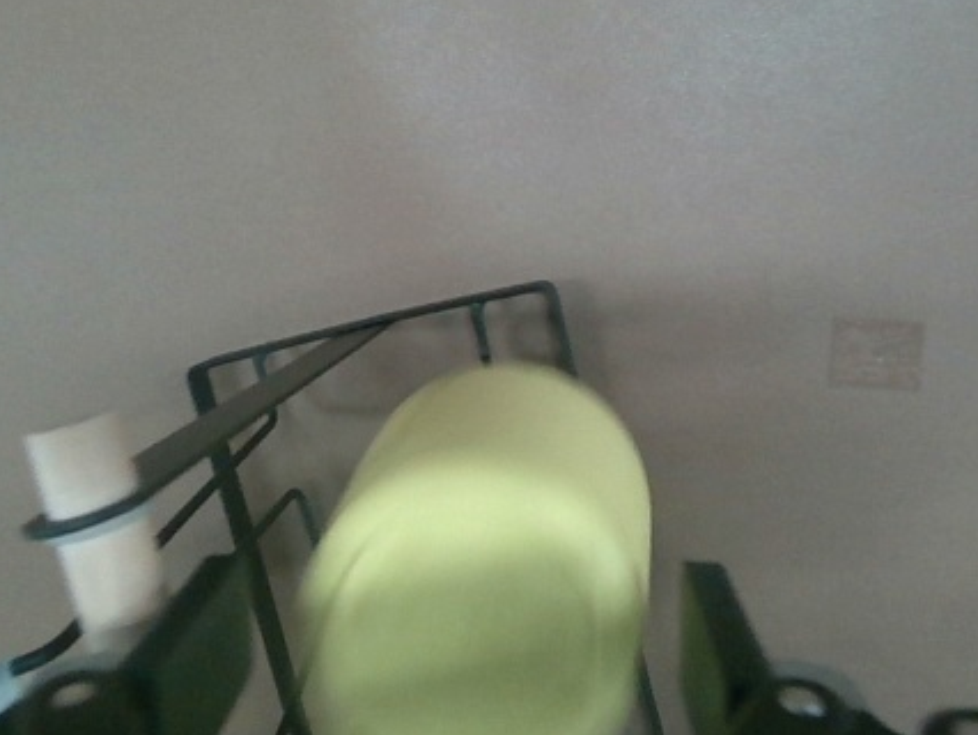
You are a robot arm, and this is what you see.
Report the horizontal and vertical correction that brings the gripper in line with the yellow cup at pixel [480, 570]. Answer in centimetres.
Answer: right 0.2; up 1.0
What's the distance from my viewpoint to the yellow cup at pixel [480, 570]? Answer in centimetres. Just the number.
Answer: 15.2
